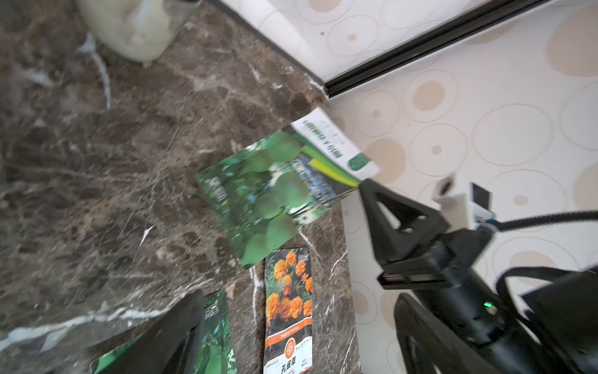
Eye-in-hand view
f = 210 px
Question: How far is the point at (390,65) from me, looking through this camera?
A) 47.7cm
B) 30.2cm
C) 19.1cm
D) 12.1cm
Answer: A

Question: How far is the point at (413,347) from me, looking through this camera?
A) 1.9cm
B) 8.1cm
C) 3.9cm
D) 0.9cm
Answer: B

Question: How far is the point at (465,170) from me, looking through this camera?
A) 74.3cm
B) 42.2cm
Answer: B

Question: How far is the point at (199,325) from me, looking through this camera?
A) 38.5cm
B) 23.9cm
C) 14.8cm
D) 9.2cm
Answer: D

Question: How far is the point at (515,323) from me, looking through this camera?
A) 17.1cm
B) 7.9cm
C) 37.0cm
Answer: A

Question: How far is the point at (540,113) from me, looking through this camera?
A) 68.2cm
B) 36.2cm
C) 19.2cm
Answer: B

